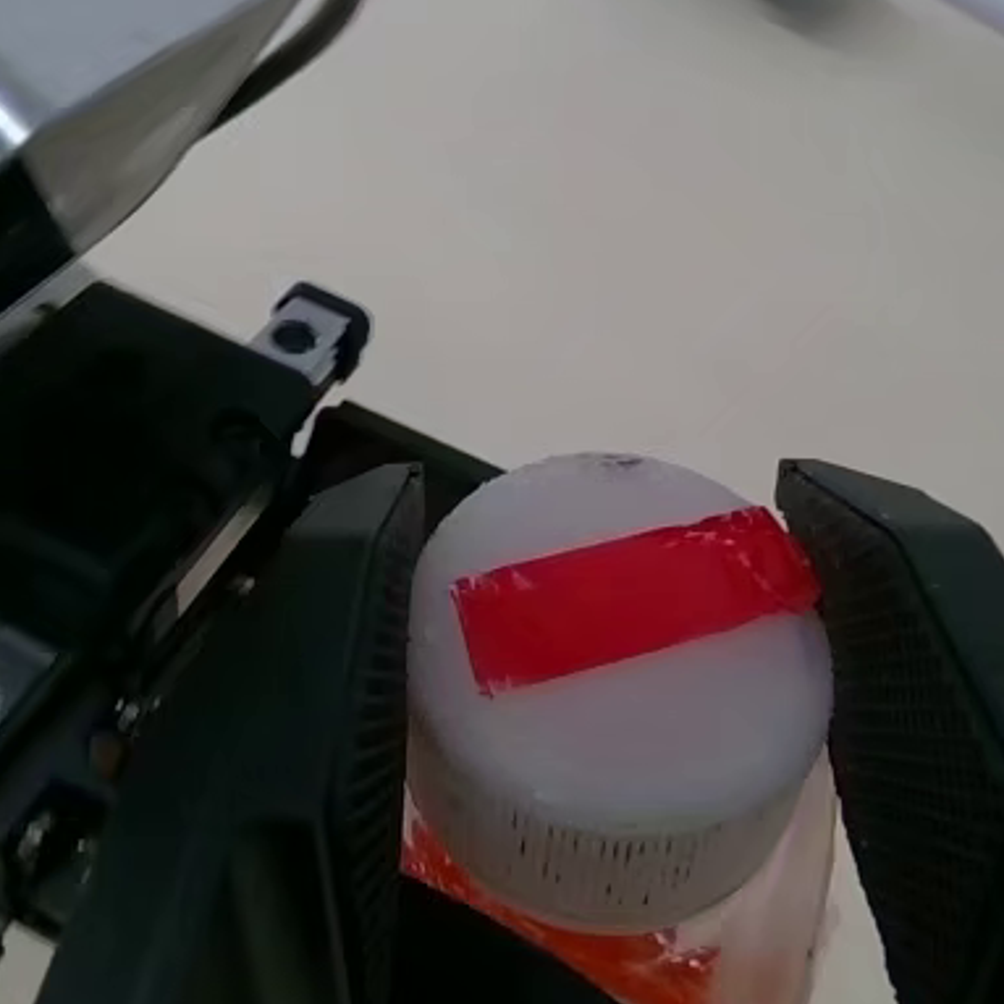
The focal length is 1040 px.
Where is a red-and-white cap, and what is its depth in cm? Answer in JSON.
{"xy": [622, 638], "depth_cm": 8.5}
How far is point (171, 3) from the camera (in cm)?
8.2
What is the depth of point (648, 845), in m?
0.080
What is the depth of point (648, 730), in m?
0.082
